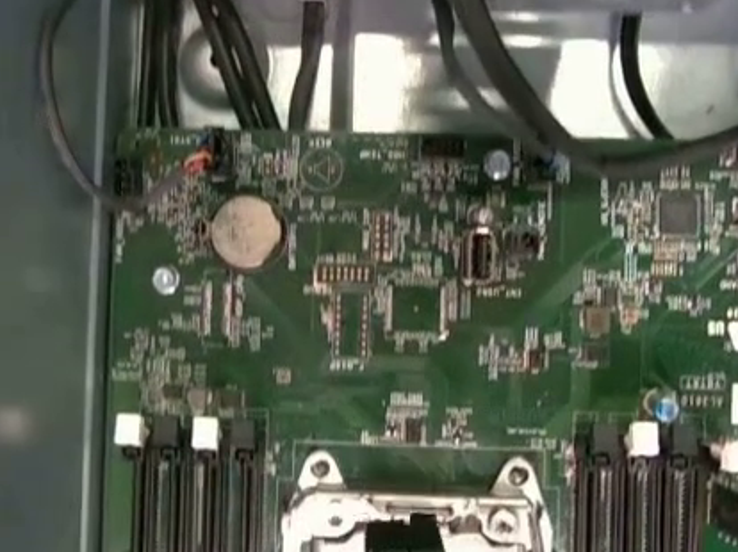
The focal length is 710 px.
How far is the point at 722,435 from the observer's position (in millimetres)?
200

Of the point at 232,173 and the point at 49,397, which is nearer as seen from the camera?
the point at 49,397

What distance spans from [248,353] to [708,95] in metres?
0.159

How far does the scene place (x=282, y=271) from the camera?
203 millimetres

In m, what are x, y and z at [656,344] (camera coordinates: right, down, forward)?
(0.081, 0.019, 0.201)

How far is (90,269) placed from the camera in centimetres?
19.6

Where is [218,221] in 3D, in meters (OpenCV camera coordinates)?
(-0.042, -0.015, 0.198)

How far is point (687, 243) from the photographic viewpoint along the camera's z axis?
0.659ft

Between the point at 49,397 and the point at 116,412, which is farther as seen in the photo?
the point at 116,412

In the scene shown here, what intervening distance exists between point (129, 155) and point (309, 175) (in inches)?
2.07

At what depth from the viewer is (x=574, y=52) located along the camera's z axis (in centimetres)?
21.6

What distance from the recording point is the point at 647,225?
201 millimetres

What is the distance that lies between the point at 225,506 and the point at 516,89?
13.5 cm

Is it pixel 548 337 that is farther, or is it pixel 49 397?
pixel 548 337

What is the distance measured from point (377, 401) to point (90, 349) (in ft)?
0.267

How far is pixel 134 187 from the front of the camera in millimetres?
202

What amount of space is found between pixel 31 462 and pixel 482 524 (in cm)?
11.6

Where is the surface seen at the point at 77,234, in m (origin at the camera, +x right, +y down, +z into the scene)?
(-0.078, -0.011, 0.187)

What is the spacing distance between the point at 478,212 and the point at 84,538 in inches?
5.54

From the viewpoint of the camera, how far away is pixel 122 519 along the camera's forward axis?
201 mm

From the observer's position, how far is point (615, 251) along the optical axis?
0.201 metres
